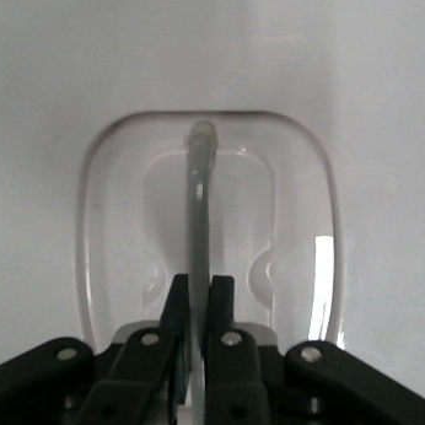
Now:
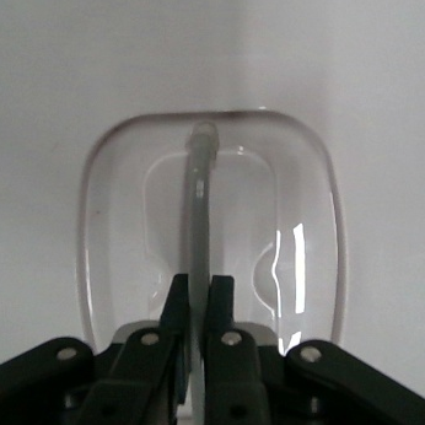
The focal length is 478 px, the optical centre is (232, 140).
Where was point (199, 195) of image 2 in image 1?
moved
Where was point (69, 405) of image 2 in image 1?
on the gripper
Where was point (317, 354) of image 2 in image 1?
on the gripper
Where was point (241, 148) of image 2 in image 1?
moved
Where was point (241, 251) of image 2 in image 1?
moved
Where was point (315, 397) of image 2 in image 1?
on the gripper
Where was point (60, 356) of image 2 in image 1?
on the gripper
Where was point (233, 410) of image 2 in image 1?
on the gripper
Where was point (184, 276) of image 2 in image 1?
on the gripper
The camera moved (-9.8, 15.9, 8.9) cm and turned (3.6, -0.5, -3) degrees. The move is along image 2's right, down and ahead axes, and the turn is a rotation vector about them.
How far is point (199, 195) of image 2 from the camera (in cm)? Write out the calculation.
Match in image 1: it moved, so can't triangulate
Estimated depth ≈ 16.2 cm
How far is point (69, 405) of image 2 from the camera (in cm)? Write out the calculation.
Match in image 1: it moves with the camera, so can't triangulate
Estimated depth ≈ 10.7 cm
